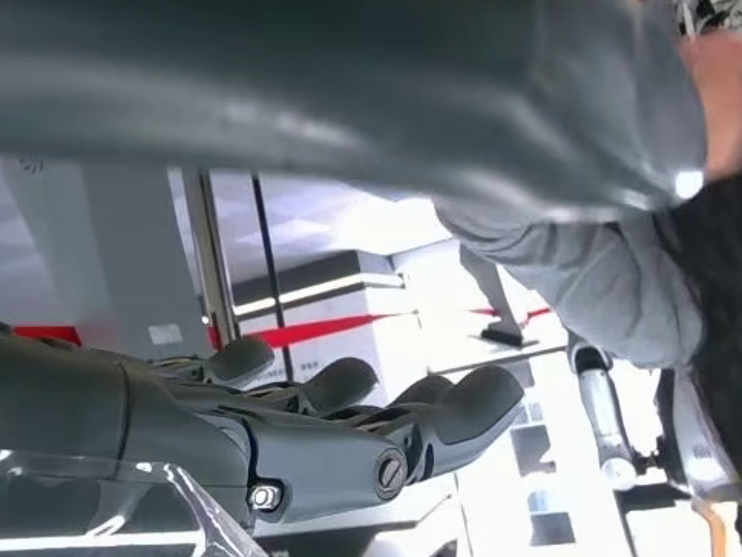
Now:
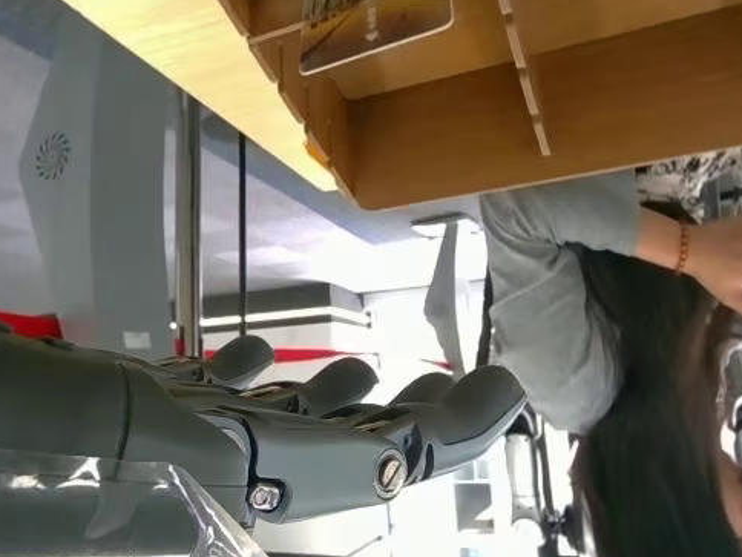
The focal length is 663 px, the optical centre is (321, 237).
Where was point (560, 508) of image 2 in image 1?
[652, 441]
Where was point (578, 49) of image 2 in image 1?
out of view
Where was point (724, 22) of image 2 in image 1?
out of view
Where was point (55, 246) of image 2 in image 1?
[57, 248]
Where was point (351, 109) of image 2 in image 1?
out of view
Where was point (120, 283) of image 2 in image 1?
[136, 276]
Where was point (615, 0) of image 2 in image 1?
out of view
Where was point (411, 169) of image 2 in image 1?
out of view
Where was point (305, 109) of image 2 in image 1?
out of view
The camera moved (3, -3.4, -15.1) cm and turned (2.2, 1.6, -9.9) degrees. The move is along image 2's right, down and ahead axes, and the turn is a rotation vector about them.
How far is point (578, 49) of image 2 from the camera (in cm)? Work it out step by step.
Same point in image 1: out of view, so can't triangulate
Estimated depth ≈ 29.5 cm
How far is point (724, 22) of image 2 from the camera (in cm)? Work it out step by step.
Same point in image 1: out of view, so can't triangulate
Estimated depth ≈ 27.0 cm
